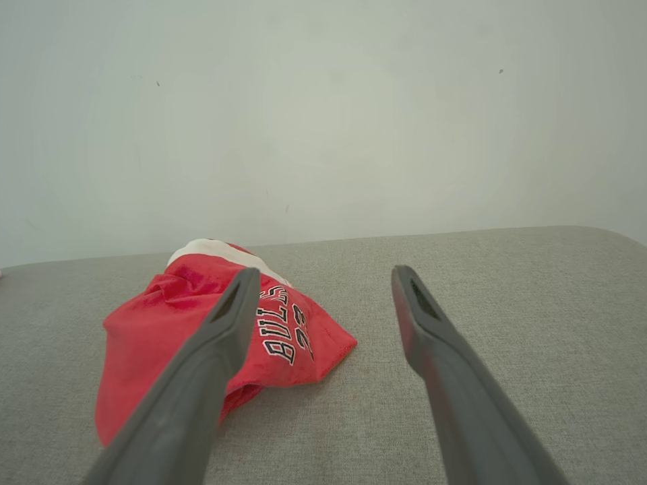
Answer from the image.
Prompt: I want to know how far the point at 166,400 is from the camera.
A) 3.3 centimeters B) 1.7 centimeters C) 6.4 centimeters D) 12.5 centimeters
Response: C)

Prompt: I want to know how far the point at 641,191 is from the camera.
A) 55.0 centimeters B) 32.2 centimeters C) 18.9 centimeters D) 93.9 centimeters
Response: A)

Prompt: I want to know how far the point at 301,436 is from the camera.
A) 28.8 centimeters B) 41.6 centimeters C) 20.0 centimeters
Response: C)

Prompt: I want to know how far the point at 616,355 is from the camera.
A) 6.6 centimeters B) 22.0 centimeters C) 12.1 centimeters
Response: B)

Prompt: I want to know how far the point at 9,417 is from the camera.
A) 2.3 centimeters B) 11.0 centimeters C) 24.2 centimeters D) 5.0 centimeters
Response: C)

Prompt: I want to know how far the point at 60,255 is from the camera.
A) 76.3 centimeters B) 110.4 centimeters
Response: A)

